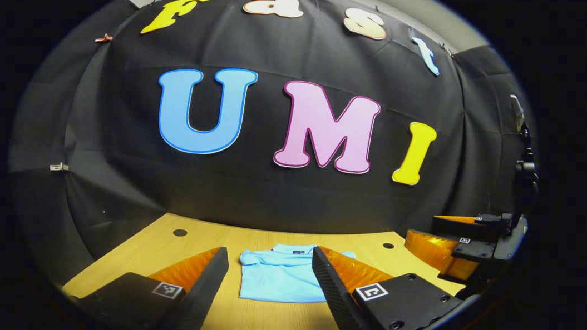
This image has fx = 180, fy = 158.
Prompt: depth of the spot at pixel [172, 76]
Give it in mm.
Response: 436mm

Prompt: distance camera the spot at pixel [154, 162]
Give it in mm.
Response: 499mm

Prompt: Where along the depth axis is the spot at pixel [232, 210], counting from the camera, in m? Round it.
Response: 0.63m

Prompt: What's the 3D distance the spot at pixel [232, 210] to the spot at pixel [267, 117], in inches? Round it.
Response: 16in

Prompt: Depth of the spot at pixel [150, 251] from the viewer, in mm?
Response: 352mm

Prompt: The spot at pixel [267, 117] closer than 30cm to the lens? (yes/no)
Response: no

